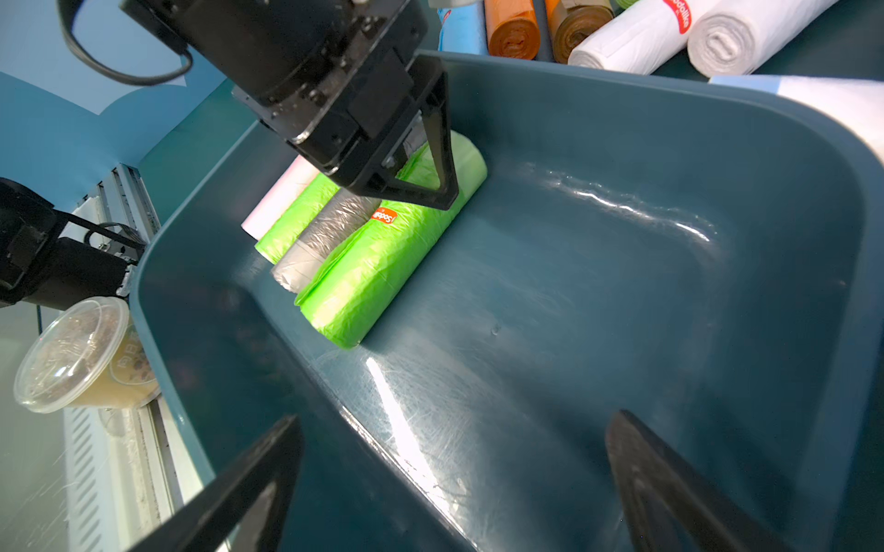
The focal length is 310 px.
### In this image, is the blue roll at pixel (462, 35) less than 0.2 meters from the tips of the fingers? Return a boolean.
False

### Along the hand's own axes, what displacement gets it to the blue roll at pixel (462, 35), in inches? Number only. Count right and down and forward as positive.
0.5, -5.3, 11.0

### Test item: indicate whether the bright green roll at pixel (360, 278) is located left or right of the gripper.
left

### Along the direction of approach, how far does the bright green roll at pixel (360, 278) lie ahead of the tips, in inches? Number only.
4.1

